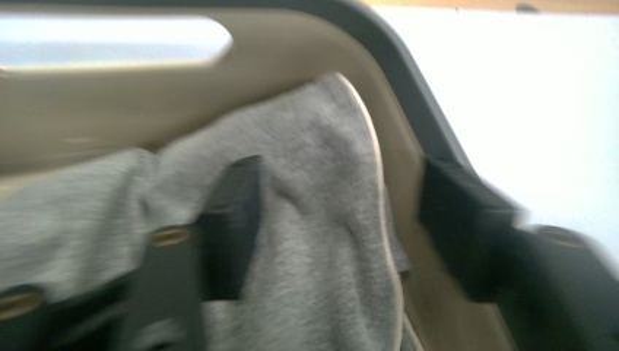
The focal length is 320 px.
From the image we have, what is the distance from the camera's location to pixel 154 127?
0.147 m

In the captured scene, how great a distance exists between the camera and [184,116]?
0.150 metres

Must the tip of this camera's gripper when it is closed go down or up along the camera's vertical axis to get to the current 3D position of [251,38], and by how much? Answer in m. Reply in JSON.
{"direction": "up", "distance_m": 0.058}

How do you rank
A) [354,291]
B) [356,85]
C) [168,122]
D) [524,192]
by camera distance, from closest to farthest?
[354,291], [356,85], [168,122], [524,192]

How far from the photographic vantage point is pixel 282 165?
10.7cm

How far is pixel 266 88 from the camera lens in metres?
0.148

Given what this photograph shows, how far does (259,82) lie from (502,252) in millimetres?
118

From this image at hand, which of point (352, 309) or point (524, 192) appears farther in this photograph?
point (524, 192)

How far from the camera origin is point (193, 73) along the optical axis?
135 mm

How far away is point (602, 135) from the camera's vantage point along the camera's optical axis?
28.2 centimetres

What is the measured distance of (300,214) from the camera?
10.5cm

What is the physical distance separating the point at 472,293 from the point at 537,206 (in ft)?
0.646

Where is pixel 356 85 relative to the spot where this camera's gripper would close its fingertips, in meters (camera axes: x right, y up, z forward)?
(0.008, 0.036, 0.009)

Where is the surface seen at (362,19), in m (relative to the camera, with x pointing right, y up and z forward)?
(0.019, 0.057, 0.116)

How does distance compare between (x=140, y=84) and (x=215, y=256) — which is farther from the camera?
(x=140, y=84)

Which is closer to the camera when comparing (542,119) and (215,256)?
(215,256)

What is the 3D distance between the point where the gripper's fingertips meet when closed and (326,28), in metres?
0.063

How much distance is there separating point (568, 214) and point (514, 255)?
0.221 meters

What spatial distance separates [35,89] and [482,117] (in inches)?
10.84

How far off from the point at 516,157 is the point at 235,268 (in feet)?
0.809

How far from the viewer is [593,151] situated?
269 millimetres

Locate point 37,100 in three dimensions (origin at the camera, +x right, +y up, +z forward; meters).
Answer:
(-0.106, 0.029, 0.122)

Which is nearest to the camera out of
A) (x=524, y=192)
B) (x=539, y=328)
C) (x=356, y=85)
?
(x=539, y=328)

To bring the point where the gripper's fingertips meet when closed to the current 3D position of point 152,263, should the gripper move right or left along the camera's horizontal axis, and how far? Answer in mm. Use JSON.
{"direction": "left", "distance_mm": 39}

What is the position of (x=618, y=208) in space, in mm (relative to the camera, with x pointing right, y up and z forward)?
(241, -25, 246)

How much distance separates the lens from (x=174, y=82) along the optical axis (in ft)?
0.445
